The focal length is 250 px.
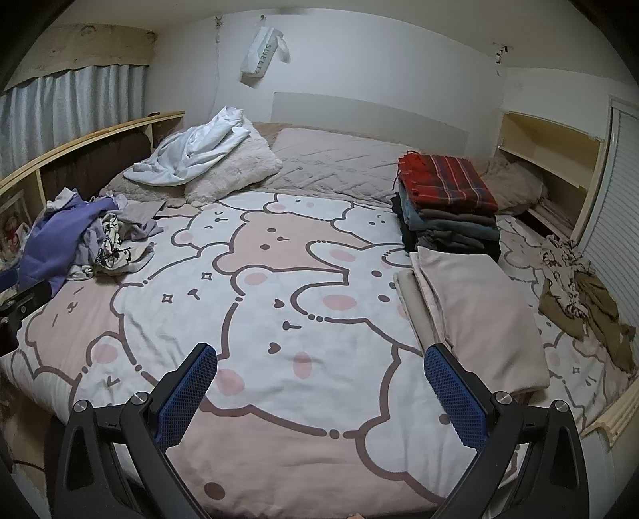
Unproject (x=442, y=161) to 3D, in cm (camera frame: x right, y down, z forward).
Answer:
(36.0, -33.7, 61.8)

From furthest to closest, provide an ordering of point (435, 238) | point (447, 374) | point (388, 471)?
point (435, 238)
point (388, 471)
point (447, 374)

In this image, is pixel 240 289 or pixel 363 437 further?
pixel 240 289

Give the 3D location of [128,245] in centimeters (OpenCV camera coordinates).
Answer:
(-53.9, -8.0, 52.8)

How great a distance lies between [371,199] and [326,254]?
0.408 meters

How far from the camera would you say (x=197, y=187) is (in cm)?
74.7

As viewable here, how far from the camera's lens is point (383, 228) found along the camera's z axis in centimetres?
73.5

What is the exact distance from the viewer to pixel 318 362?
1.144 ft

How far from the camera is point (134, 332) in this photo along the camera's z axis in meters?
0.329

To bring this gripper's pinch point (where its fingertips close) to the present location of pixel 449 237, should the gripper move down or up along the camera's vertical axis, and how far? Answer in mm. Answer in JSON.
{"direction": "up", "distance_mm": 129}

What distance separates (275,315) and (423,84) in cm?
141.2

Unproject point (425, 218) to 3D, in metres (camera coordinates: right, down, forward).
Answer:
(0.255, -0.138, 0.559)

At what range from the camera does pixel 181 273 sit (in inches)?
18.80

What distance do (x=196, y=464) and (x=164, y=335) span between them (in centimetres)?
22.0

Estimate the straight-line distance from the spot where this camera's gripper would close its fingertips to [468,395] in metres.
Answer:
0.079

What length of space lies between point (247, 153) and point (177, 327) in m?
0.698

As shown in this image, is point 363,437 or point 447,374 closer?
point 447,374

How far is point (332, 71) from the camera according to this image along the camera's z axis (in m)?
0.977

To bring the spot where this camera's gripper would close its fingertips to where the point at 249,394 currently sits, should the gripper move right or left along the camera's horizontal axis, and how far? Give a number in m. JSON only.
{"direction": "left", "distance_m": 0.097}

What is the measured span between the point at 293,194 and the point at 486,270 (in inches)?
27.21

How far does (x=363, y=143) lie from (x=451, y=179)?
1.693ft

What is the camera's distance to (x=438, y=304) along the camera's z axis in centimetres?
38.4

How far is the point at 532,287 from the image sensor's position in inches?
22.15

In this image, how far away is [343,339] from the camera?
39.0cm

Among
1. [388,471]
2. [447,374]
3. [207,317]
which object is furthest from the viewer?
[207,317]

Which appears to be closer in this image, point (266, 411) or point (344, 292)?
point (266, 411)

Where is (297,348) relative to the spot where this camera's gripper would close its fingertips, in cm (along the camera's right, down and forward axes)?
(-3.9, 7.7, 23.5)
